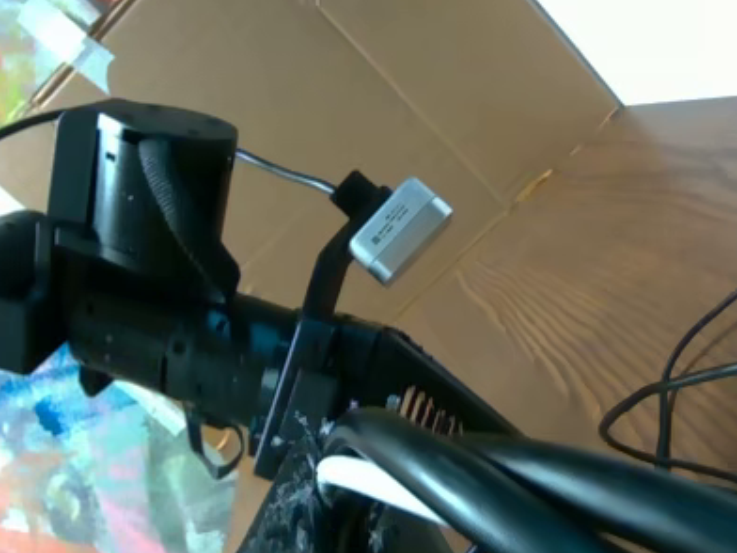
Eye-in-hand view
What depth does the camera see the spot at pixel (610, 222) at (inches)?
26.0
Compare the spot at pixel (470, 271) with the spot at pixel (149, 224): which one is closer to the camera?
spot at pixel (149, 224)
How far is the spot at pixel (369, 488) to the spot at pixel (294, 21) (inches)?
33.9
